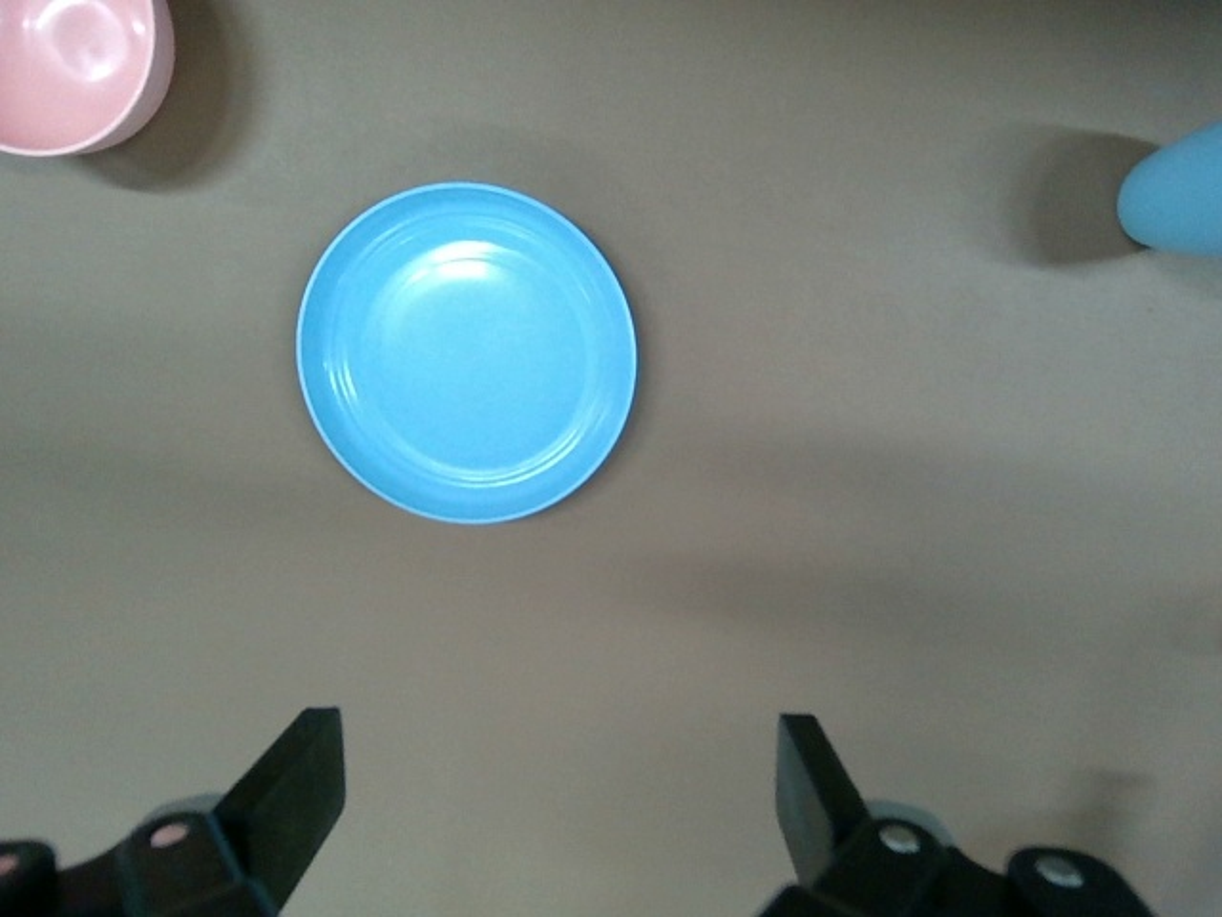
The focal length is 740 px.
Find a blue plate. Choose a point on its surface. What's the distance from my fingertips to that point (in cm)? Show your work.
Where the fingertips would meet: at (567, 730), depth ≈ 16.4 cm
Blue plate: at (466, 352), depth ≈ 45.0 cm
Ahead = object depth - fingertip depth = 45.0 - 16.4 = 28.6 cm
Right of the fingertips ≈ -8.0 cm
Down from the fingertips ≈ -12.6 cm
Total distance = √(ahead² + right² + down²) = √(28.6² + (-8.0)² + (-12.6)²) = 32.3 cm
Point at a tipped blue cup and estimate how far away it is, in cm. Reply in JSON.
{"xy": [1175, 190], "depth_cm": 38.8}
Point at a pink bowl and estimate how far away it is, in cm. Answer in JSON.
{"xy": [69, 67], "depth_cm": 40.6}
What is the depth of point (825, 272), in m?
0.446
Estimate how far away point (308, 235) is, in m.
0.440
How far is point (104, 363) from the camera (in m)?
0.456
